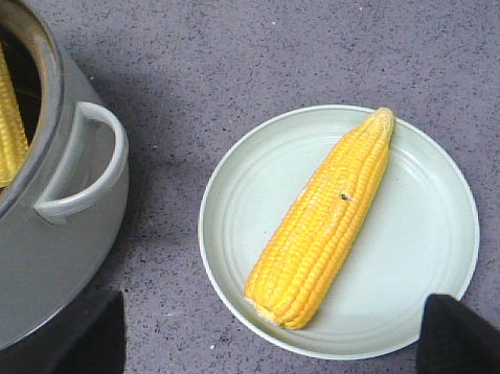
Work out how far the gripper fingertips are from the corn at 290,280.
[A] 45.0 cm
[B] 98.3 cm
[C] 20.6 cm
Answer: C
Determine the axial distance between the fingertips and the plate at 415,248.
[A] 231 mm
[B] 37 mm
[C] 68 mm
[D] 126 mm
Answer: A
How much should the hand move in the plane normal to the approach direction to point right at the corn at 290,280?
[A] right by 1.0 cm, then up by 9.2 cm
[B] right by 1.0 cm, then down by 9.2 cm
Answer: B
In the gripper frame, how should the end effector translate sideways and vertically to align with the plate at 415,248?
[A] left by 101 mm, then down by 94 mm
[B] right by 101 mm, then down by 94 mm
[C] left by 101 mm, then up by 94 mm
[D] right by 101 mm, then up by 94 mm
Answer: B
